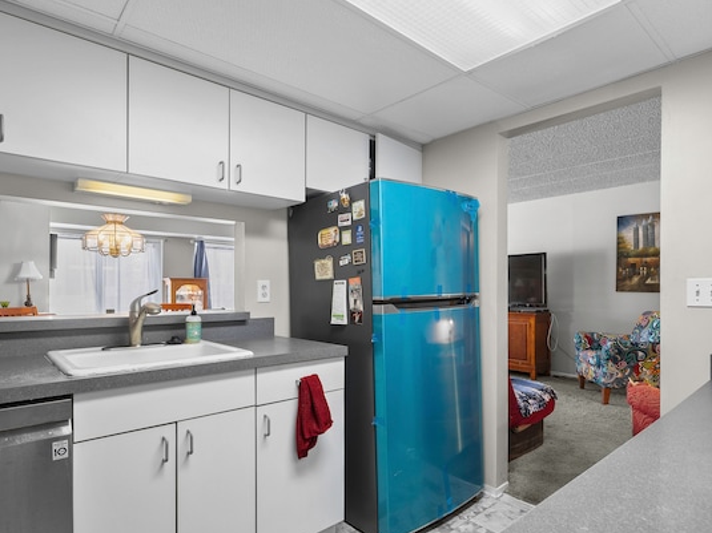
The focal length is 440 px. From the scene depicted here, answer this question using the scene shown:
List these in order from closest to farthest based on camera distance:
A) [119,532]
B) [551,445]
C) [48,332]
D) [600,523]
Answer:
1. [600,523]
2. [119,532]
3. [48,332]
4. [551,445]

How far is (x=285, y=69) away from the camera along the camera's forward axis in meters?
1.91

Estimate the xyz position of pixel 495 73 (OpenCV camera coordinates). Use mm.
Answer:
(620, -860, 2001)

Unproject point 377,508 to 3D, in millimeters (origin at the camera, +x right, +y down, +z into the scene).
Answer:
(95, 1103, 2008)

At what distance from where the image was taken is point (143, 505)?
142 centimetres

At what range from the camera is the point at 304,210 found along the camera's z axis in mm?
2441

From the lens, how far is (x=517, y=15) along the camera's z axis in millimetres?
1591

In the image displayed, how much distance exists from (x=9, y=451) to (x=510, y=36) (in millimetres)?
2136

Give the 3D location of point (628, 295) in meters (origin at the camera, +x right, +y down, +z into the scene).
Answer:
(3.22, 0.35, 5.35)

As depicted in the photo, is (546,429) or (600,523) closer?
(600,523)

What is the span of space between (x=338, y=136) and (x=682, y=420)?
1.95 m

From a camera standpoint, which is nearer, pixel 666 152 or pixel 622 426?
pixel 666 152

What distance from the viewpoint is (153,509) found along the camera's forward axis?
4.74ft

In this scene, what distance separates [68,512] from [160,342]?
87 centimetres

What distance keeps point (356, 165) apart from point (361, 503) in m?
1.76

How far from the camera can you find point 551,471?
9.53ft

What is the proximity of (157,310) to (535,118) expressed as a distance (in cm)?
214

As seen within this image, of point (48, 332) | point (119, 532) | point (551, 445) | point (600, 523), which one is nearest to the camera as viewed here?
point (600, 523)

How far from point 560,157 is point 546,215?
2072 millimetres

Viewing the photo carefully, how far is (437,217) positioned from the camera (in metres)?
2.26

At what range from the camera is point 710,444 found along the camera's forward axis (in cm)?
99

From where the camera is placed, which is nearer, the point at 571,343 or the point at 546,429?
the point at 546,429

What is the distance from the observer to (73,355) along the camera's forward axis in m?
1.69
